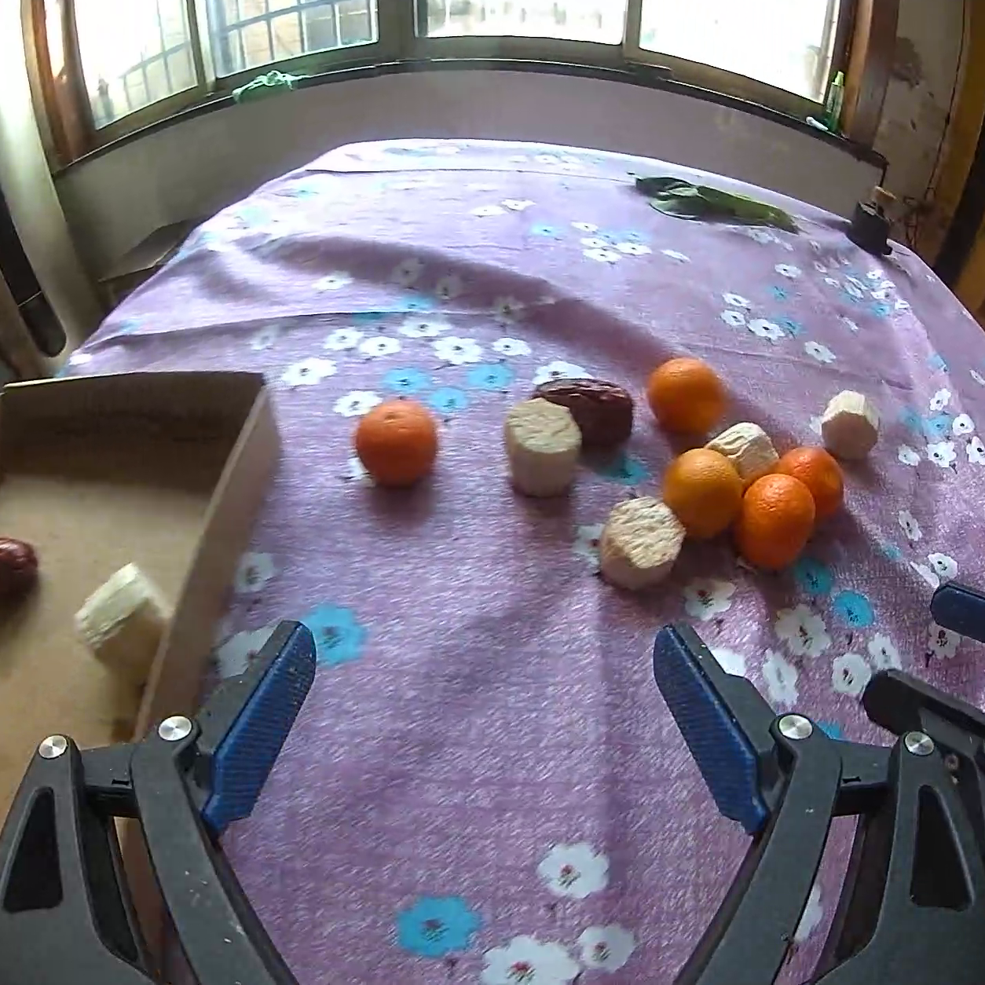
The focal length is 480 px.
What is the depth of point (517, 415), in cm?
17.6
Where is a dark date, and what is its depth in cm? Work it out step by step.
Pixel: (586, 408)
Edges: (563, 377), (627, 439)
Apparent size = sqrt((627 - 563)^2 + (439 - 377)^2) = 89 px
True size: about 3.8 cm
Depth = focal length * true size / apparent size = 480 * 3.8 / 89 = 20.5 cm
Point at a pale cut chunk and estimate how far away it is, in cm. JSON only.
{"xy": [122, 622], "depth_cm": 11.5}
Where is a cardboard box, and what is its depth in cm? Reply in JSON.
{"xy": [217, 507], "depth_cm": 14.3}
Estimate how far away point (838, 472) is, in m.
0.168
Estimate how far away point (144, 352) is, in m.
0.252
